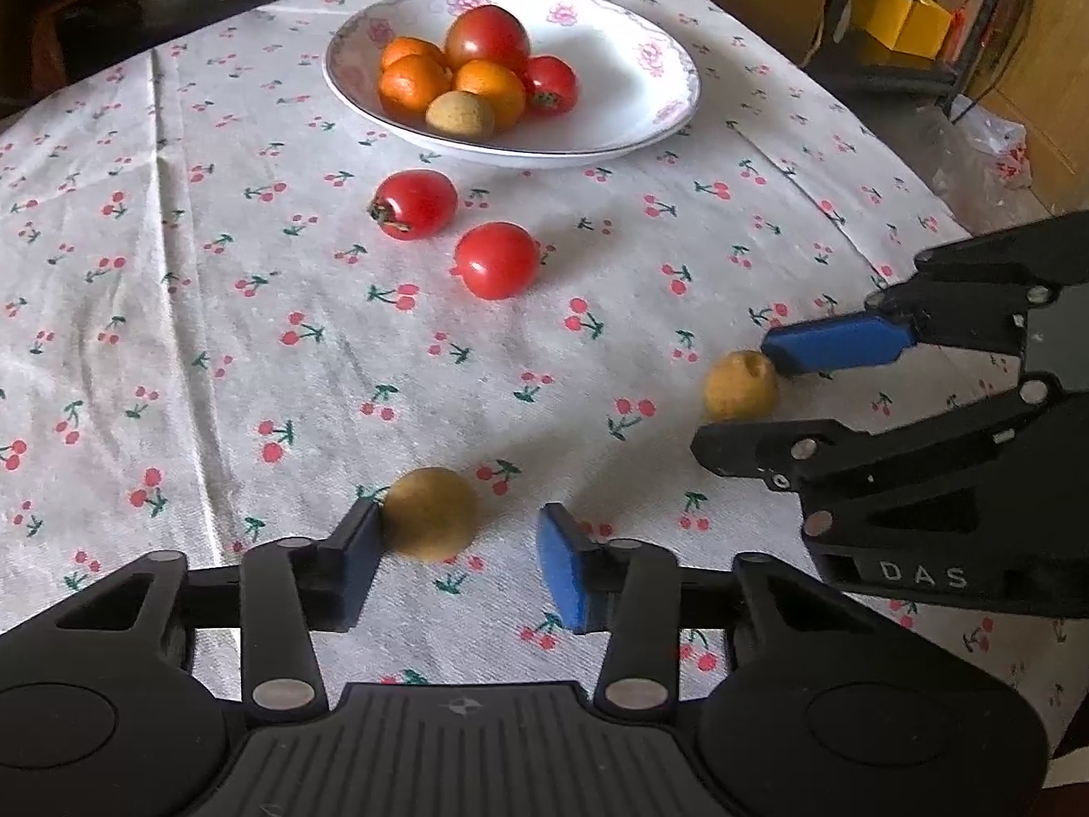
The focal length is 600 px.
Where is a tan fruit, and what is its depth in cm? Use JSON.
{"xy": [430, 513], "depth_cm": 14.6}
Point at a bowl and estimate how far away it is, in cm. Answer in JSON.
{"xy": [625, 78], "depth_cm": 27.4}
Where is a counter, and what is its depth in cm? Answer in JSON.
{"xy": [64, 336], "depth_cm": 19.2}
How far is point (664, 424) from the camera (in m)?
0.182
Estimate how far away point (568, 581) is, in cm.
10.8
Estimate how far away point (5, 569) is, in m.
0.143
